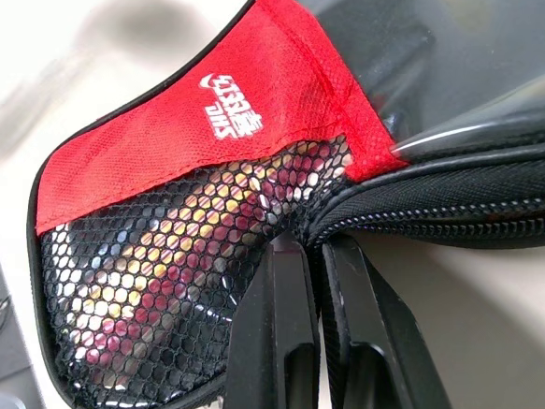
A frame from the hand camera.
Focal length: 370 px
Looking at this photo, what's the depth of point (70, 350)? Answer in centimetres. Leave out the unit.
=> 10.1
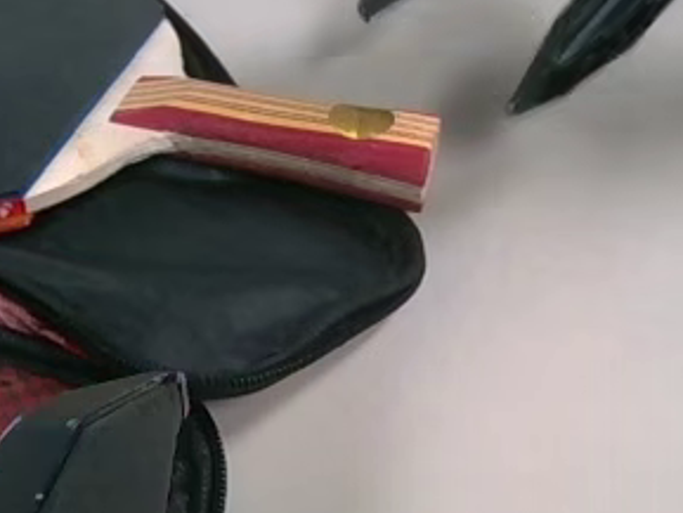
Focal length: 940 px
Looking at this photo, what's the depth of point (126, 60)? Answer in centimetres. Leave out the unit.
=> 32.1
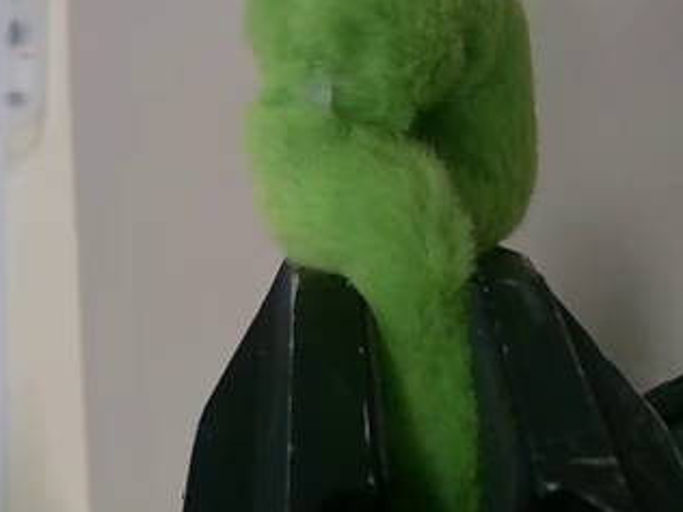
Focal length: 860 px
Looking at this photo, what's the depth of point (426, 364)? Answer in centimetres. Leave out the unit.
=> 7.5
